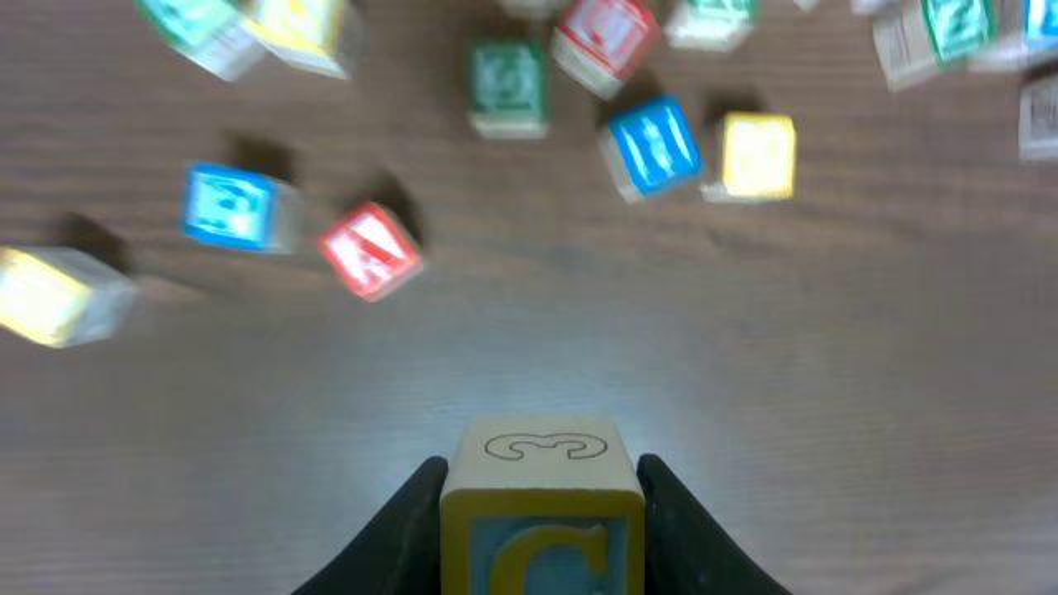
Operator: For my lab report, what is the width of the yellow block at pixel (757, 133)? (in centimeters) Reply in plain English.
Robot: Approximately 3.2cm.
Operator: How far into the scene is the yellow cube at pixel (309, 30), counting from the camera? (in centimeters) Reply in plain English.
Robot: About 21.2cm from the camera.
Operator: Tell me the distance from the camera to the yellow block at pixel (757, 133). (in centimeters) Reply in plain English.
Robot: Roughly 22.6cm from the viewpoint.
